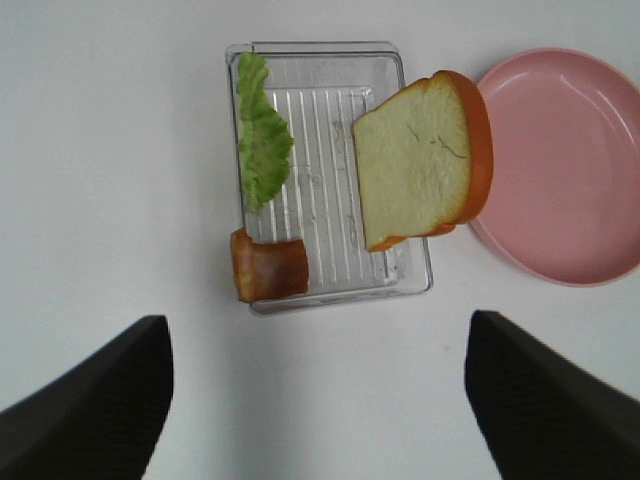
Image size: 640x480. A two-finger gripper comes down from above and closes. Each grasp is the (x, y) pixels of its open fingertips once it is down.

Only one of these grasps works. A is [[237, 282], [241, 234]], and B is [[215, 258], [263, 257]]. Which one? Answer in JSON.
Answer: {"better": "B", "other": "finger_hits_object"}

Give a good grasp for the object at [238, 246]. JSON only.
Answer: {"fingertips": [[212, 268], [267, 268]]}

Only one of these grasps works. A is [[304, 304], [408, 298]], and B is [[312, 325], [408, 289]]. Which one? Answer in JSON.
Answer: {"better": "A", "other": "blocked"}

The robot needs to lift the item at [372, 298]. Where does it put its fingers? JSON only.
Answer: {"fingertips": [[311, 308], [402, 292]]}

